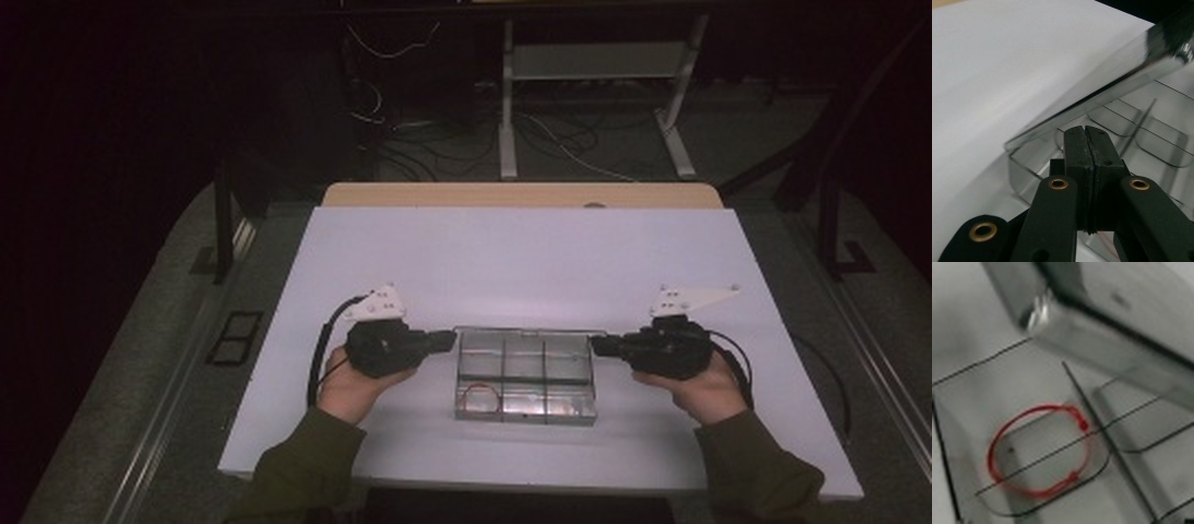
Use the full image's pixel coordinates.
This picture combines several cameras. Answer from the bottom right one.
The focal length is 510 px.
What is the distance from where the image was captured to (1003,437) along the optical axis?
28.9cm

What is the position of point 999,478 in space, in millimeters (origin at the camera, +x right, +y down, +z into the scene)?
(-29, 41, 260)

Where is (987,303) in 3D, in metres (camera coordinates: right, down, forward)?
(-0.052, -0.065, 0.417)

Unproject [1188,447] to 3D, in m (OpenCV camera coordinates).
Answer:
(0.057, 0.025, 0.233)

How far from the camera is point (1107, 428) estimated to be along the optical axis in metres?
0.23

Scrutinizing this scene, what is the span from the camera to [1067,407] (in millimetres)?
278

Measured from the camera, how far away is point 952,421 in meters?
0.26

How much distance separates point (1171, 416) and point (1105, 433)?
40mm

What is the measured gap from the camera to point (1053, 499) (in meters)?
0.24

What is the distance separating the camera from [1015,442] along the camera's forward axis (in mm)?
284

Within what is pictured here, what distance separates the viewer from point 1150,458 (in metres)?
0.24

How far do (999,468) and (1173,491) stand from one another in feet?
0.31

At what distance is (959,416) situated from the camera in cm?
27.2

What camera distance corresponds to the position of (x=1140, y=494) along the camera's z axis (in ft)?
0.68

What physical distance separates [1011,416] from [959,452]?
4.5 cm
